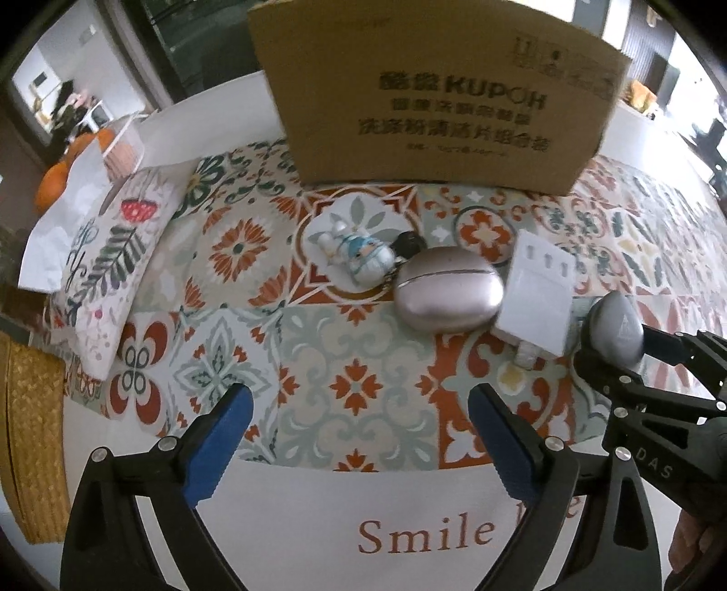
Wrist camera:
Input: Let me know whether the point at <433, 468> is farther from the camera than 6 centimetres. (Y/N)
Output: Y
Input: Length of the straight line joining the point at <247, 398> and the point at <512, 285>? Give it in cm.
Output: 15.2
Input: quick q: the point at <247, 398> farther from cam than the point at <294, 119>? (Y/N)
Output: N
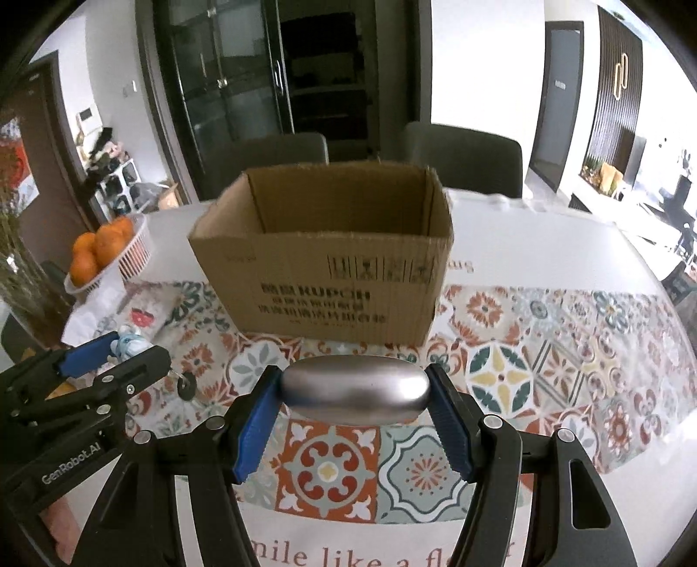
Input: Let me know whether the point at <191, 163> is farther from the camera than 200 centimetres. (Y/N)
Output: N
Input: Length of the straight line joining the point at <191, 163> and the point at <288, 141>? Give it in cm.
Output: 132.6
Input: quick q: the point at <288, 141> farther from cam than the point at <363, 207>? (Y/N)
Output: Y
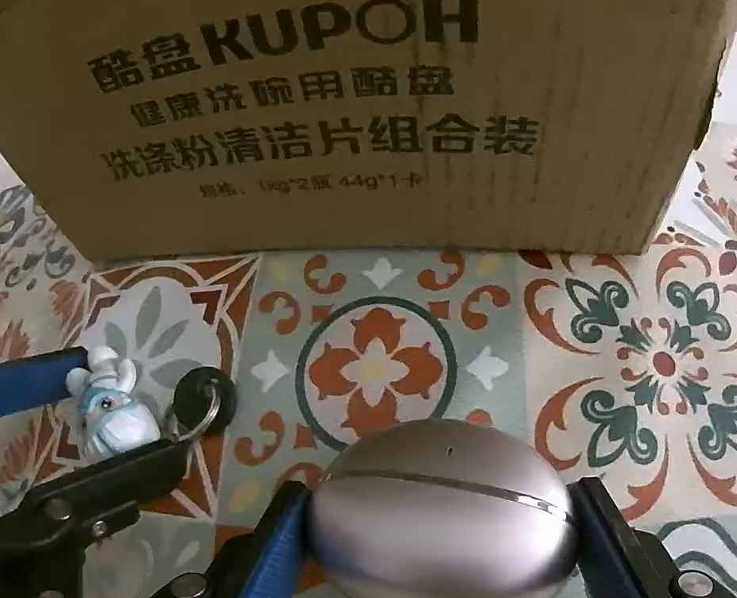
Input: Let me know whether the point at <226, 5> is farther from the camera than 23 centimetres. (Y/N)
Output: N
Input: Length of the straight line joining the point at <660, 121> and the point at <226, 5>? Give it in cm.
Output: 11.2
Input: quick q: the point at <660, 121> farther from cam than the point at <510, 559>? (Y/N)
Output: Y
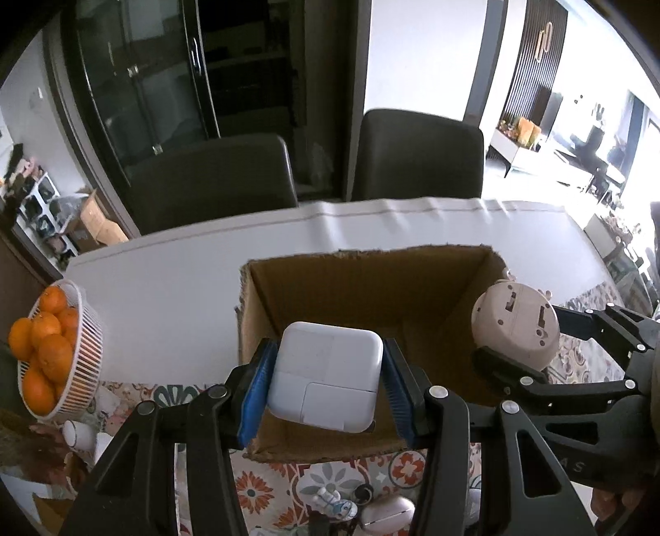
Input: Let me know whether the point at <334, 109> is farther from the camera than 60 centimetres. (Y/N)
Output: Y
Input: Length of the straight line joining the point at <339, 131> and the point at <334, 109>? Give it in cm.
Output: 14.2
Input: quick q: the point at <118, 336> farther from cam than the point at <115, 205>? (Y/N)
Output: N
